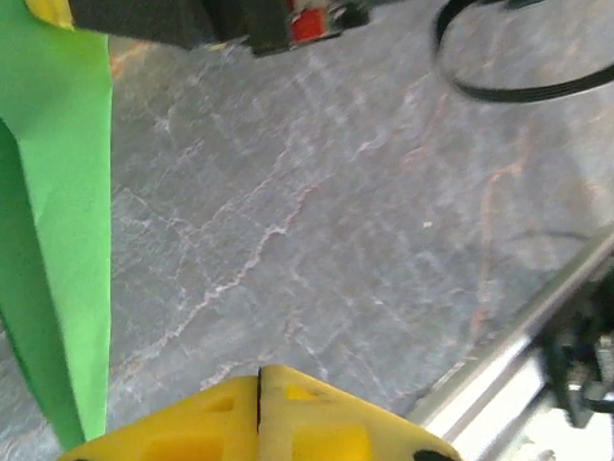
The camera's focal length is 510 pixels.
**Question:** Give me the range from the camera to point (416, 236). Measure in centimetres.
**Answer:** 25.7cm.

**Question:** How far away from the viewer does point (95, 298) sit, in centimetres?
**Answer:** 15.3cm.

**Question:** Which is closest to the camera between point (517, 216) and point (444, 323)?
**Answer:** Point (444, 323).

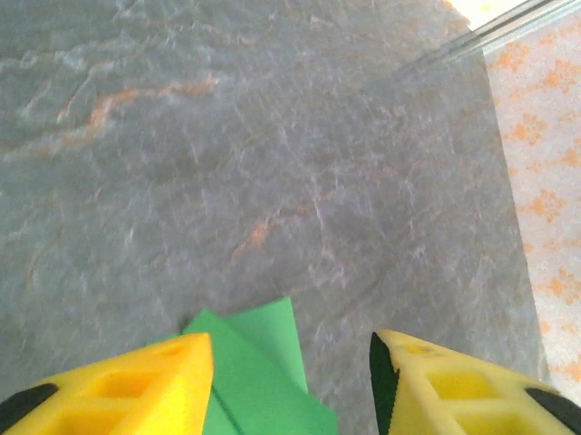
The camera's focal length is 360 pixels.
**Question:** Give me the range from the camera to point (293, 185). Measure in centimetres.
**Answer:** 26.6cm.

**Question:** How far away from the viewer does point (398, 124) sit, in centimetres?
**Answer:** 38.7cm.

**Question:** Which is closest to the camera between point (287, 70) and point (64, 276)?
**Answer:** Point (64, 276).

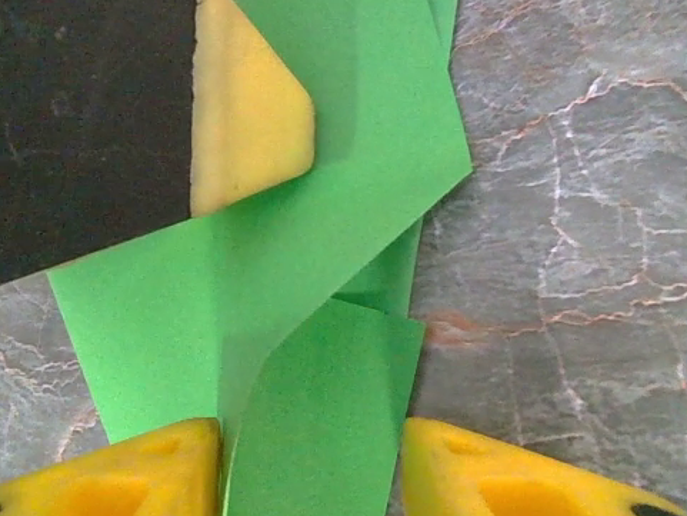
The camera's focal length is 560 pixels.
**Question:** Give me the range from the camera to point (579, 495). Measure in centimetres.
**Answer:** 6.8cm.

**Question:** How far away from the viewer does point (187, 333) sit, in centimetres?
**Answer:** 12.0cm.

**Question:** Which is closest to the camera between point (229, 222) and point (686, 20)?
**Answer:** Point (686, 20).

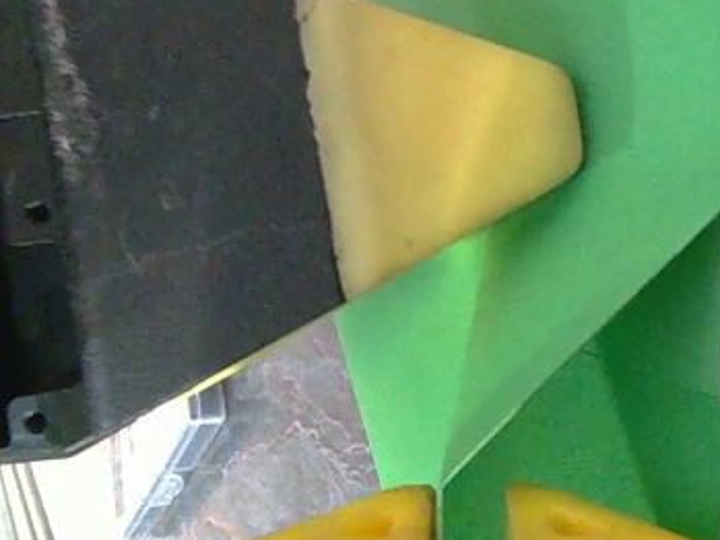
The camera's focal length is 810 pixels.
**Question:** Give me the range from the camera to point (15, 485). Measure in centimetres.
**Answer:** 56.4cm.

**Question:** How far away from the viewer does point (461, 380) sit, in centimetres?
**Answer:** 11.9cm.

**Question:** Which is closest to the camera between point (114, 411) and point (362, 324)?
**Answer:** Point (114, 411).

